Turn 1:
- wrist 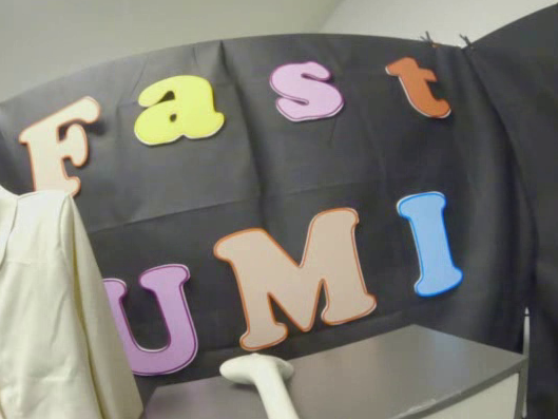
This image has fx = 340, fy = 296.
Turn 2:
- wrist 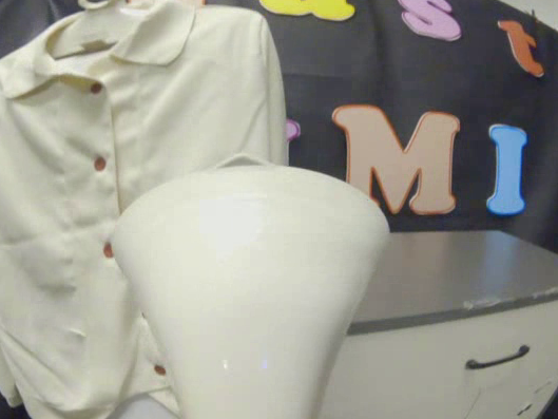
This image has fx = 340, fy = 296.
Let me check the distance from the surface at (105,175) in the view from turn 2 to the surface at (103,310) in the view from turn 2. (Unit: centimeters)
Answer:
They're about 15.2 centimeters apart.
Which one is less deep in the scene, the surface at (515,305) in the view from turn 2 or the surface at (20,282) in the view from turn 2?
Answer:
The surface at (20,282) in the view from turn 2 is nearer the lens.
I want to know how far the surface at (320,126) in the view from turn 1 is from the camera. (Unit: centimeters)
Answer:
Depth: 84.5 centimeters.
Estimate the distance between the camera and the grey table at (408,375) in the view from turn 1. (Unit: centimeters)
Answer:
The camera is 38.3 centimeters from the grey table at (408,375) in the view from turn 1.
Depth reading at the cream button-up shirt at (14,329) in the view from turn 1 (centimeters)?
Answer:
The camera is 31.0 centimeters from the cream button-up shirt at (14,329) in the view from turn 1.
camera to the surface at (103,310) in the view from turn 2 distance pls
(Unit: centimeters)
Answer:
I'd say 29.3 centimeters.
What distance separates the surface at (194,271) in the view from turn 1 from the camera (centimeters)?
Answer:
I'd estimate 73.9 centimeters.
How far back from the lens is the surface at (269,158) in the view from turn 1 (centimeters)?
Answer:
81.5 centimeters, roughly.
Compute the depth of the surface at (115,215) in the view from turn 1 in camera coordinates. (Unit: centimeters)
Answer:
The camera is 75.5 centimeters from the surface at (115,215) in the view from turn 1.
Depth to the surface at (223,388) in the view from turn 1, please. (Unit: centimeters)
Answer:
Roughly 49.3 centimeters from the viewpoint.
